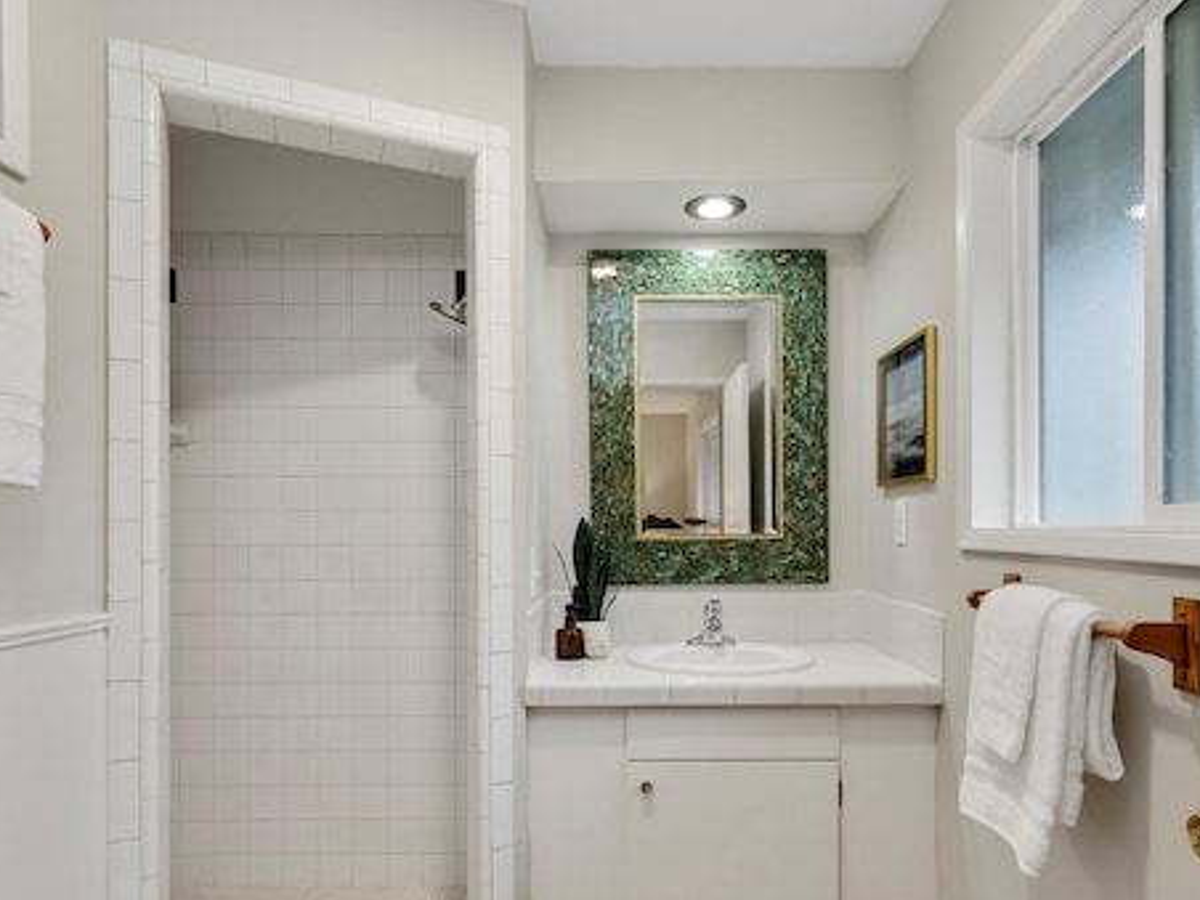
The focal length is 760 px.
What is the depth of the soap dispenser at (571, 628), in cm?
215.0
